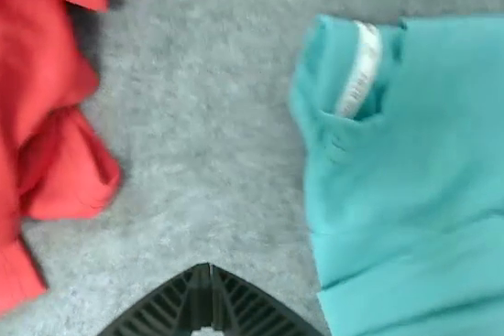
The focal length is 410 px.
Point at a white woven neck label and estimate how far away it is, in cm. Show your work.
Position in the image: (369, 49)
Edges: (349, 117), (372, 25)
Span in pixels = √((372 - 349)² + (117 - 25)²) = 95 px
True span ≈ 4.7 cm
Depth = focal length · true span / span in pixels = 410 · 4.7 / 95 = 20.3 cm
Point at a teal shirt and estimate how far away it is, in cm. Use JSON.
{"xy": [416, 182], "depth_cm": 23.0}
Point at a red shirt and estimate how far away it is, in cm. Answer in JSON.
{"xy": [23, 154], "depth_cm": 22.5}
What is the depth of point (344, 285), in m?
0.234
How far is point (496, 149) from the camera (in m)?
0.230
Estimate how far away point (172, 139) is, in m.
0.245
